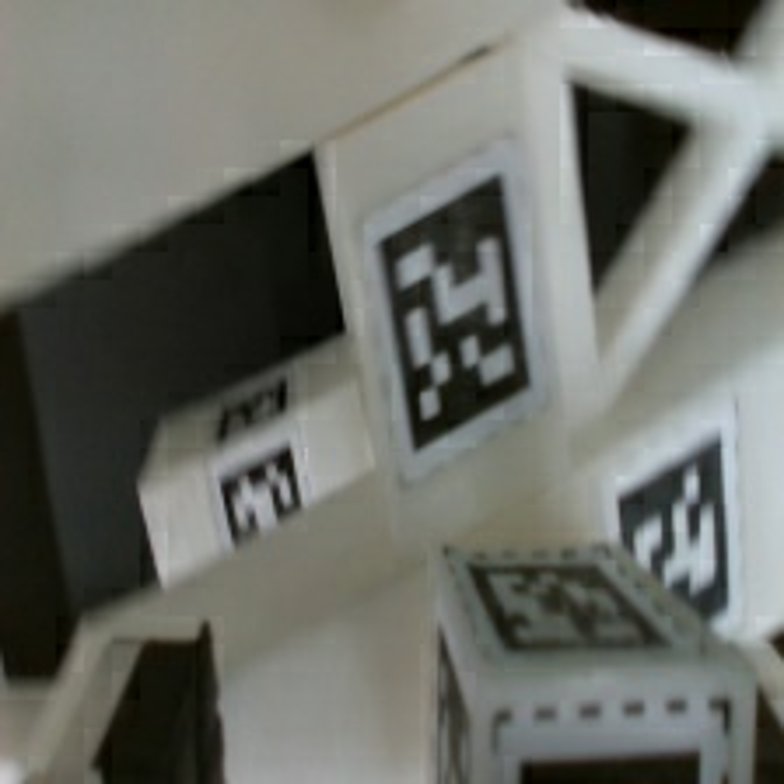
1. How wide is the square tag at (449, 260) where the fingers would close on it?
Around 2.6 cm across.
